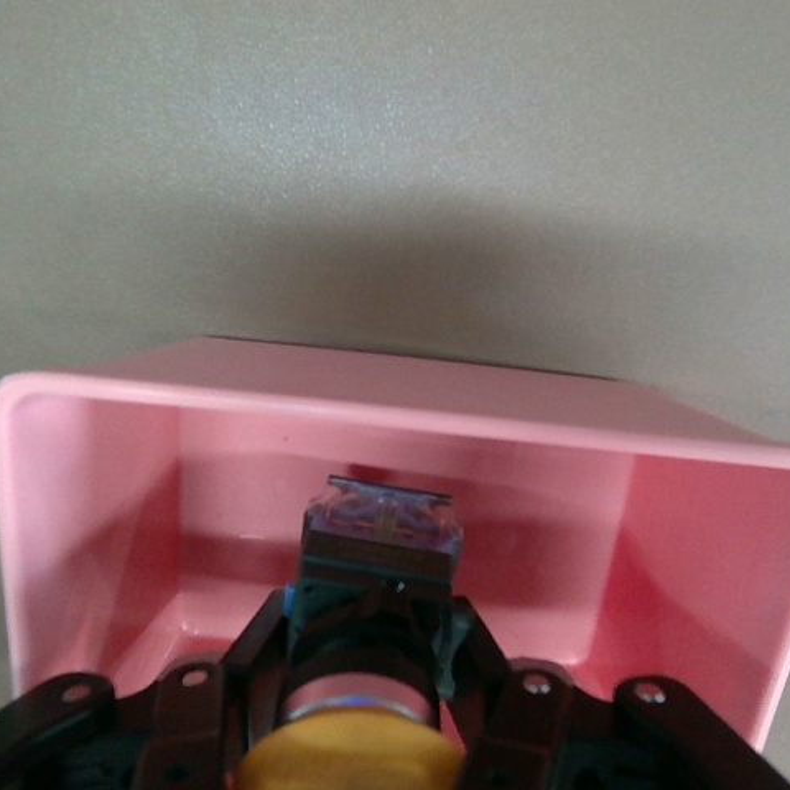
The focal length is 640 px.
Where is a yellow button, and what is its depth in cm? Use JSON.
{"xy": [354, 759], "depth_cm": 8.9}
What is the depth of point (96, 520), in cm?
13.2
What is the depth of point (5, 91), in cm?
15.0
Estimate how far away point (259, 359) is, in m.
0.14
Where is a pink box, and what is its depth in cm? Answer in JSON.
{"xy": [381, 412], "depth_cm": 10.6}
